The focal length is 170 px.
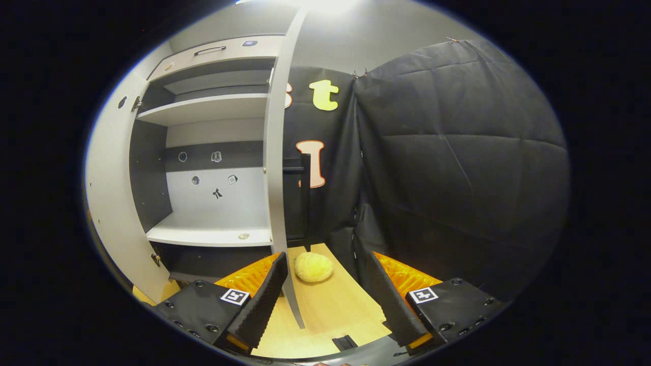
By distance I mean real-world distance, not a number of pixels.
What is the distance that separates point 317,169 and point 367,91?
0.671 meters

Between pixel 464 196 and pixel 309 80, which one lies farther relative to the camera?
pixel 309 80

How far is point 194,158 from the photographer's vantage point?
517 mm

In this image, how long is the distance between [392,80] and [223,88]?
84.2cm

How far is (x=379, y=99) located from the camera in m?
0.783

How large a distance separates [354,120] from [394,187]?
0.588 m

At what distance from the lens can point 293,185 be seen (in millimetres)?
886

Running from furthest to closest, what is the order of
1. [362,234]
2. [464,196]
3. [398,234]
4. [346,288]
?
1. [362,234]
2. [398,234]
3. [346,288]
4. [464,196]

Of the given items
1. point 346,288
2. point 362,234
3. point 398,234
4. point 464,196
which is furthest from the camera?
point 362,234

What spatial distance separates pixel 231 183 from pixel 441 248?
35.26 inches

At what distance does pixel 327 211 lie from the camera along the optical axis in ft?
3.340

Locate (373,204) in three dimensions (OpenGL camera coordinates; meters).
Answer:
(0.286, -0.121, -0.958)

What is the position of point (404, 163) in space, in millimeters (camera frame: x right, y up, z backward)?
(354, 121, -675)

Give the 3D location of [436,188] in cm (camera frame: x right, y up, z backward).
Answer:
(41.7, -0.6, -52.0)

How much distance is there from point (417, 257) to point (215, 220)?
89.9cm

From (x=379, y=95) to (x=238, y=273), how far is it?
1022 millimetres

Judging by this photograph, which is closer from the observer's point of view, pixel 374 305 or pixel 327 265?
pixel 374 305

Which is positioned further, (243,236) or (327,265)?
(327,265)

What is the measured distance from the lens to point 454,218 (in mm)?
440

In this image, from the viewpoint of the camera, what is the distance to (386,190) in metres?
0.819

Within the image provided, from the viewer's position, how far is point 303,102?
85.2cm

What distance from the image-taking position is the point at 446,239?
465mm

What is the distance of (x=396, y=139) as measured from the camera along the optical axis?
70.9 centimetres
